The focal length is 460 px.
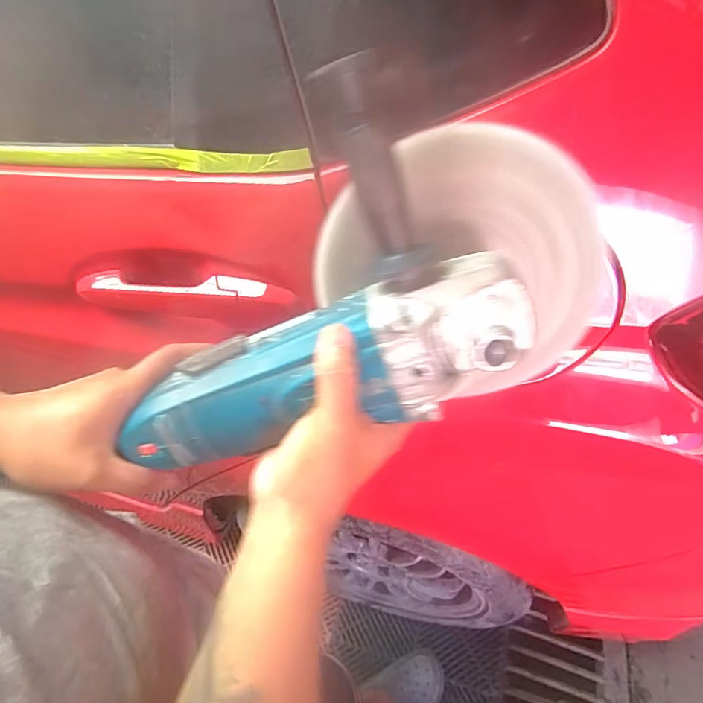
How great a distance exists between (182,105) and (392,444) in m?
0.35

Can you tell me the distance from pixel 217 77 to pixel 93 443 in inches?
12.30

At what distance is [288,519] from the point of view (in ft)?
0.95

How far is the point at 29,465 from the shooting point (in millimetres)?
312

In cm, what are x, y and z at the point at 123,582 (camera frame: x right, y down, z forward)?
(-15.0, 15.2, 30.5)

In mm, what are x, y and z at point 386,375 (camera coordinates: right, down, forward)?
(22, 15, 289)

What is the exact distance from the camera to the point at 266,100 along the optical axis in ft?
1.26

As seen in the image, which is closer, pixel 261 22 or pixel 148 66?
pixel 261 22

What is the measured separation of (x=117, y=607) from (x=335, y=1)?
1.467 ft

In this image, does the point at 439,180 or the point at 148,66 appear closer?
the point at 439,180

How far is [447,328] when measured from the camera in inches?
11.74

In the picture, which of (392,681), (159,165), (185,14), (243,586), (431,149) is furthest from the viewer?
(392,681)

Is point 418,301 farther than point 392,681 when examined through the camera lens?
No

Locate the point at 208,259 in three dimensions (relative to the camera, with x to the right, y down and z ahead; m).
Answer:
(-0.141, -0.091, 0.457)

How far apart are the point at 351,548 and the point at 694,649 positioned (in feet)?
3.02

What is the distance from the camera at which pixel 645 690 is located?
1082 mm

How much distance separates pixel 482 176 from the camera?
0.34 metres

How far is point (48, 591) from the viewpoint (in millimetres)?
256

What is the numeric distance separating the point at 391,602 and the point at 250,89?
1093mm

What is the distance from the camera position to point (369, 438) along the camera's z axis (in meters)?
0.31

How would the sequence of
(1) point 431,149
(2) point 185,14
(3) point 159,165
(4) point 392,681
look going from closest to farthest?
(1) point 431,149 → (2) point 185,14 → (3) point 159,165 → (4) point 392,681

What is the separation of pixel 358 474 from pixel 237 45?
1.164ft

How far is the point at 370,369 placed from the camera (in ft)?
0.95
